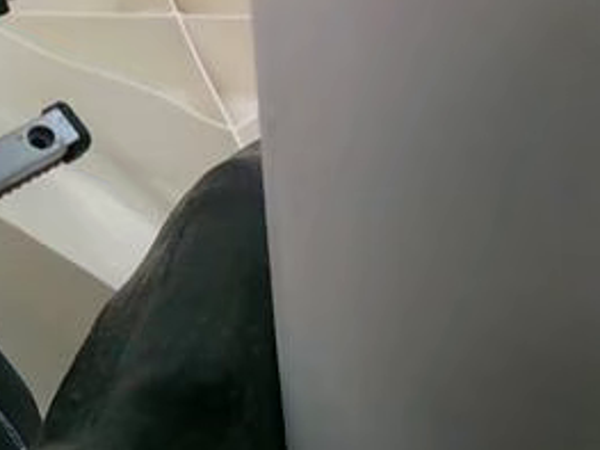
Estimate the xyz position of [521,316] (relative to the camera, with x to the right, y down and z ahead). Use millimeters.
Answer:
(14, 6, 60)

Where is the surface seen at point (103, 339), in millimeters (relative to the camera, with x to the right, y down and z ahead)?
(-13, 7, 65)

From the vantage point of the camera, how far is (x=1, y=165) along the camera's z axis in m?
0.197

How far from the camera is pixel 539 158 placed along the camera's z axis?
6.4cm

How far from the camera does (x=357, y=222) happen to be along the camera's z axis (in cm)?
6.1

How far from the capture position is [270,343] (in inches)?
2.54

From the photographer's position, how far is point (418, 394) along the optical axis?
60 millimetres

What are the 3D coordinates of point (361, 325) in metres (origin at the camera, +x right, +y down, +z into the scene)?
(0.004, 0.006, 0.060)

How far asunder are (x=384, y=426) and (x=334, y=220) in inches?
0.53

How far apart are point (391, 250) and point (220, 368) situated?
13 mm

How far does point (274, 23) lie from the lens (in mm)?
67

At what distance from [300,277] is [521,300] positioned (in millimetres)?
14

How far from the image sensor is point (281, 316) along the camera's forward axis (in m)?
0.064

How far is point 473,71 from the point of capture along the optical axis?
0.207 ft

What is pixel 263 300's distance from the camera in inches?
2.57
